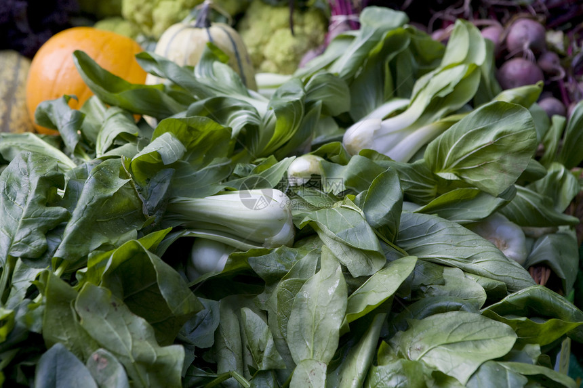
Input: Is the glossy wet leaf located at (454,342) less than 200mm from the camera?
Output: no
Input: which of the dark green leaf located at (459,249) and the white vegetable stalk located at (413,118) does the camera see from farther away
Output: white vegetable stalk
Input: Next, the distance between the orange pumpkin located at (66,73) and the glossy wet leaf located at (454,342). I need it in mm. Digits only.
Output: 633
Input: Compute the depth difference, the orange pumpkin located at (66,73) minus the spot at (375,273). I need it in mm. Digits only.
Output: 326
Input: Which is the closer of the two, the red beet located at (518,73) or the spot at (129,168)?
Output: spot at (129,168)
Input: Now find how far the red beet located at (518,73) is from the dark green leaf located at (459,249). I need it in mm. Digits only.
Output: 418
Input: Give me the depth of the spot at (320,101). I need it in mm. Digits only.
Output: 688
Input: Guess how far the spot at (529,38) is from the lens. I need it in mm. Digits only.
Output: 910
